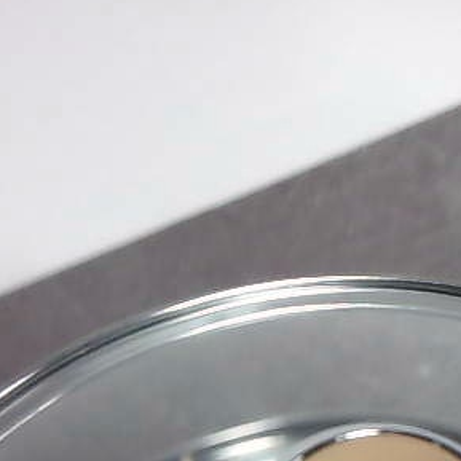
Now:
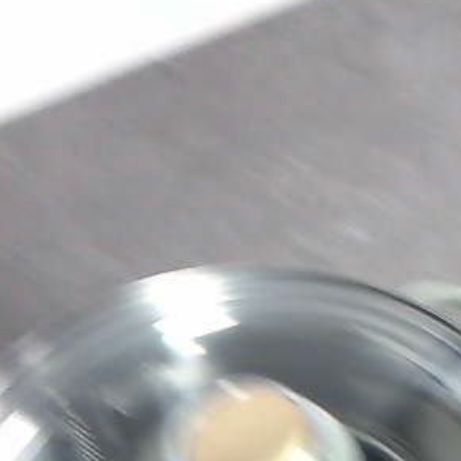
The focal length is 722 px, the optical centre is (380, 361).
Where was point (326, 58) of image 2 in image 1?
[385, 199]
